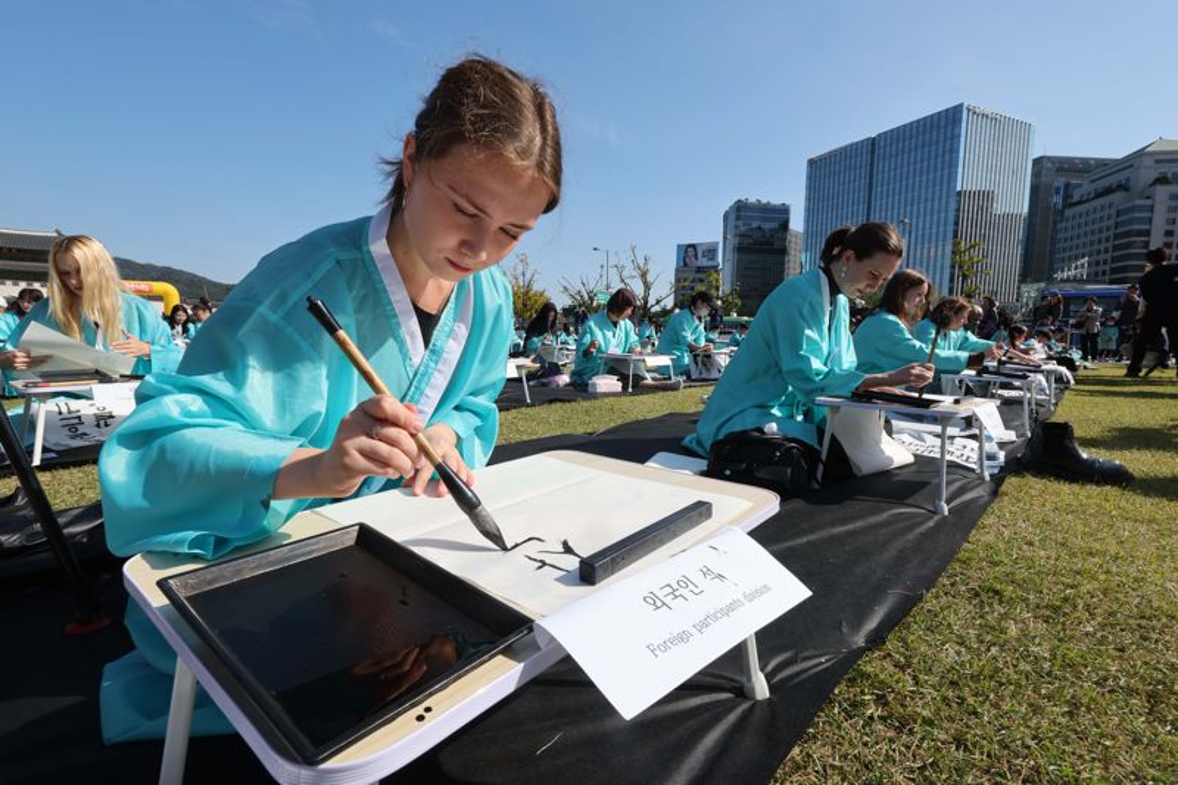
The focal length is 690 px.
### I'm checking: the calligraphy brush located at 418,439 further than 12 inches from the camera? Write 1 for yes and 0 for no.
1

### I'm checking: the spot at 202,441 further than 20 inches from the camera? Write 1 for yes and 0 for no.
1

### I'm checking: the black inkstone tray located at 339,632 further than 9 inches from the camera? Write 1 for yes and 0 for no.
1

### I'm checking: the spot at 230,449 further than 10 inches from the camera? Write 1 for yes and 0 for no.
1

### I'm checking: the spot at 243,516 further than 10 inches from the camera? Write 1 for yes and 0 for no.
1

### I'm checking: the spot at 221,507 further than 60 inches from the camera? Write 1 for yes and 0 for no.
0

